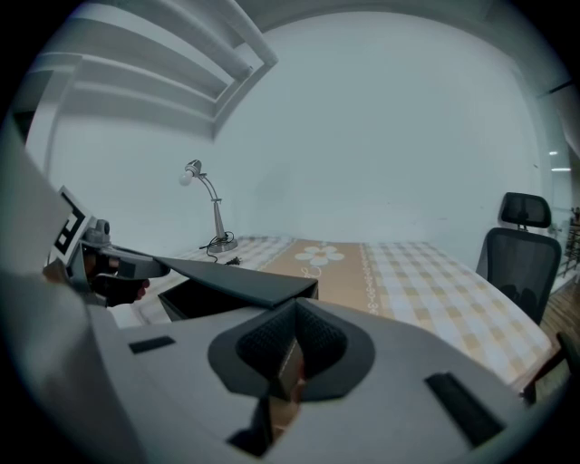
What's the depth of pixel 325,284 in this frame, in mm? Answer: It's 314 millimetres away.
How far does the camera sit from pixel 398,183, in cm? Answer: 48.5 centimetres or so.
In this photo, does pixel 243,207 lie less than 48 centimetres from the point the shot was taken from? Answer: no
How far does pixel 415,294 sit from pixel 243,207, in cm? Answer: It comes to 84.5 centimetres.
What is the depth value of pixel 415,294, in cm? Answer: 21.9 centimetres, roughly.
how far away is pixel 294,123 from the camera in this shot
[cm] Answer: Looks like 57.2 centimetres.
